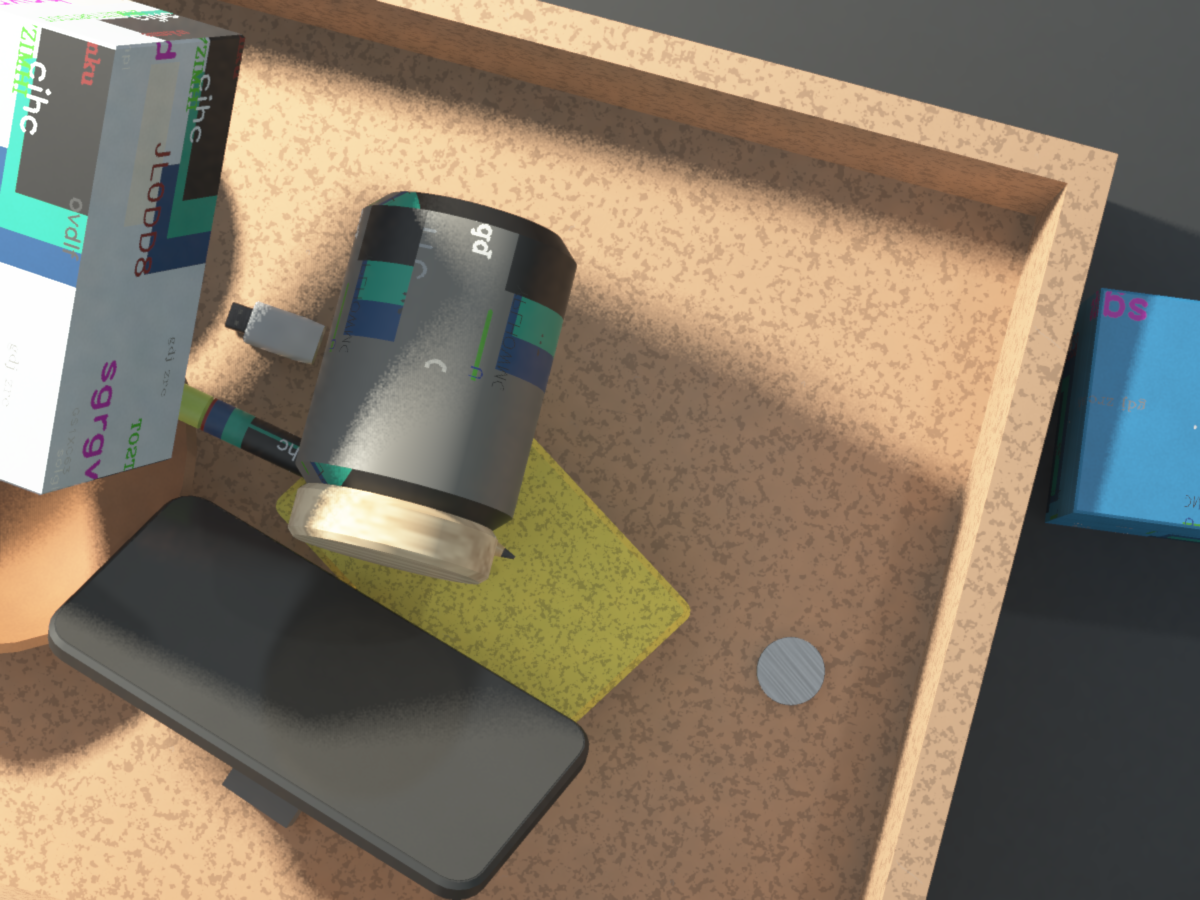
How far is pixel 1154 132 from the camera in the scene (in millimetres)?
1078

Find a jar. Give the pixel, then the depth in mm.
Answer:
[431, 385], 964 mm

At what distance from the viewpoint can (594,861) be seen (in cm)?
106.0

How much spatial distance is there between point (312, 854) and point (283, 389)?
0.463 ft

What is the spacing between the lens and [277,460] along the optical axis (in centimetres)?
102.7

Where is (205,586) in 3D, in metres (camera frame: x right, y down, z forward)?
(-0.114, 0.040, 1.017)

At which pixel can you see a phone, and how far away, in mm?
(321, 695), 998 mm

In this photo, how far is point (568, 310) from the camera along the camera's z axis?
1.07 m

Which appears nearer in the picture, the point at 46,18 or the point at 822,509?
the point at 46,18

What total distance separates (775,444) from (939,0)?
0.480 feet

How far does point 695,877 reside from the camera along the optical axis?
1060mm

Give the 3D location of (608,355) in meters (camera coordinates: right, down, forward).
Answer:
(0.003, -0.029, 1.070)

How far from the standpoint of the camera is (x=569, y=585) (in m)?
1.03

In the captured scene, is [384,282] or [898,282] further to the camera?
[898,282]

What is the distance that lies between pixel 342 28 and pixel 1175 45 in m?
0.26

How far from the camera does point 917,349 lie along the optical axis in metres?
1.07

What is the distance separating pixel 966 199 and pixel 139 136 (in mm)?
274

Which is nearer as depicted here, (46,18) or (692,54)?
(46,18)

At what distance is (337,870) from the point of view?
106.0cm
